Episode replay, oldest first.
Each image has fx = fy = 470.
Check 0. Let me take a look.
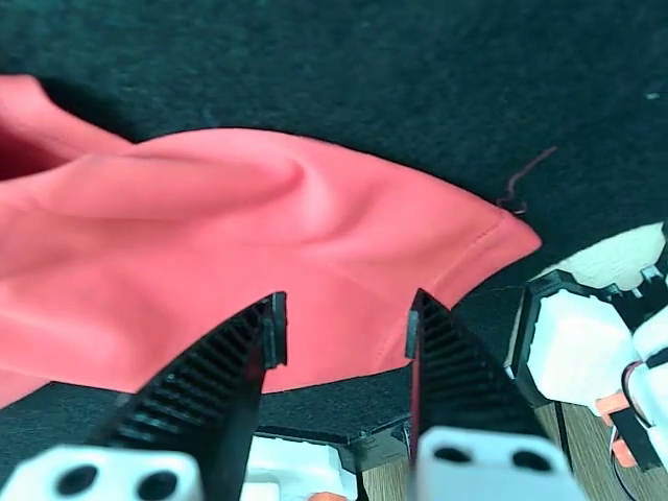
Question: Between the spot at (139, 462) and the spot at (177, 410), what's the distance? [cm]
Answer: The segment joining the spot at (139, 462) and the spot at (177, 410) has a length of 1.5cm.

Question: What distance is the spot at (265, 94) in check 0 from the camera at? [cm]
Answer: The camera sees the spot at (265, 94) in check 0 at a depth of 15.9cm.

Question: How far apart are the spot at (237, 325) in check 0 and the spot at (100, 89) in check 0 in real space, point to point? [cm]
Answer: The estimated distance from the spot at (100, 89) in check 0 to the spot at (237, 325) in check 0 is 9.7cm.

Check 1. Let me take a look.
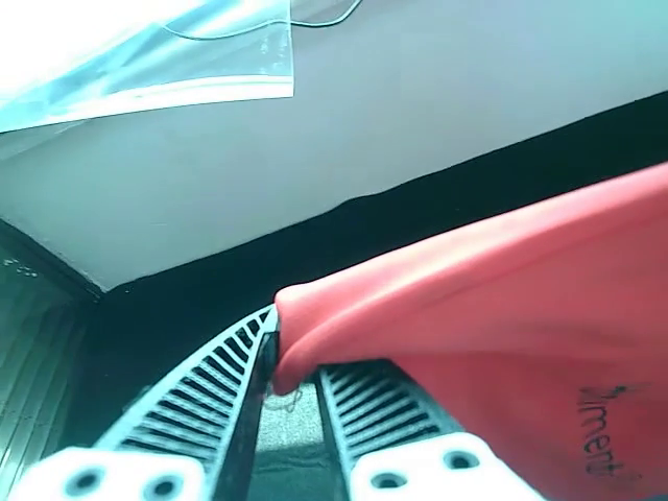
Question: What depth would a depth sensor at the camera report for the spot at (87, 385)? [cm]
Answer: In this image, the depth of the spot at (87, 385) is roughly 65.4cm.

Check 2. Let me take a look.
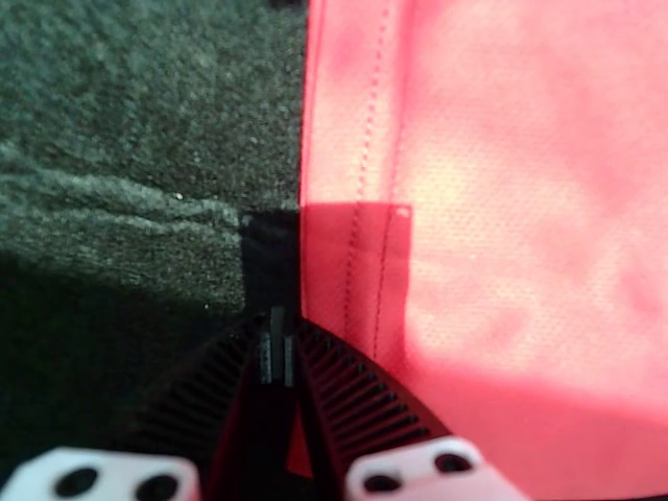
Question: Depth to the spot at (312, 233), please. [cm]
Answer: The distance between the lens and the spot at (312, 233) is 12.2cm.

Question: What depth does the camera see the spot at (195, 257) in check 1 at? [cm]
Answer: Looking through the camera, the spot at (195, 257) in check 1 is about 74.8cm away.

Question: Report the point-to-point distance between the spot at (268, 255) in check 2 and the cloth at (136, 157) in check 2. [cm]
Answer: The vector from the spot at (268, 255) in check 2 to the cloth at (136, 157) in check 2 has a length of 4.2cm.

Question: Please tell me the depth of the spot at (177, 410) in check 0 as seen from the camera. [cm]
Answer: The camera's distance to the spot at (177, 410) in check 0 comes out to 8.9cm.

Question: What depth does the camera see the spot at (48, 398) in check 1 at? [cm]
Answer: The depth of the spot at (48, 398) in check 1 is 64.2cm.

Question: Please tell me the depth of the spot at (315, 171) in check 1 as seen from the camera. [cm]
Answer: The depth of the spot at (315, 171) in check 1 is 64.5cm.

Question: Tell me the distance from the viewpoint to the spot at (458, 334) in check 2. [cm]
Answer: The estimated depth of the spot at (458, 334) in check 2 from the camera is 12.8cm.

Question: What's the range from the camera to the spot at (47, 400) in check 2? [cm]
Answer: The spot at (47, 400) in check 2 sits 13.5cm from the camera.

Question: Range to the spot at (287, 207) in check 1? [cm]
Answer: From the lens, the spot at (287, 207) in check 1 is about 68.5cm away.

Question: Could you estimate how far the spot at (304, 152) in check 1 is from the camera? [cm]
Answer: The spot at (304, 152) in check 1 has a depth from the camera of 62.3cm.

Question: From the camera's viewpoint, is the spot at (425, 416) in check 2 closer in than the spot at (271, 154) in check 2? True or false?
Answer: true

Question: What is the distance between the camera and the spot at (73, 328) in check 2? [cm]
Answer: The spot at (73, 328) in check 2 has a depth from the camera of 12.9cm.

